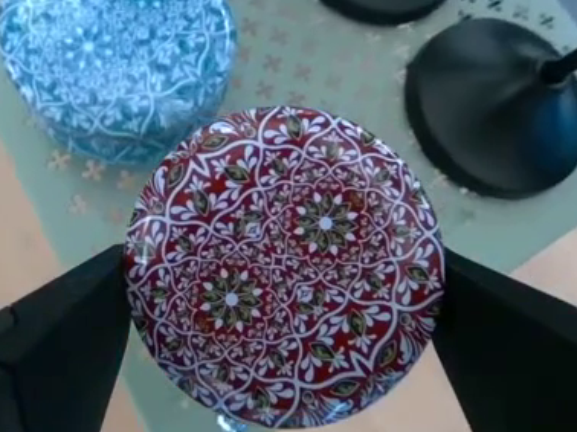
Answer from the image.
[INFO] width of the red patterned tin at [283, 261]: 6 centimeters
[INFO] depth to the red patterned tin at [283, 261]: 9 centimeters
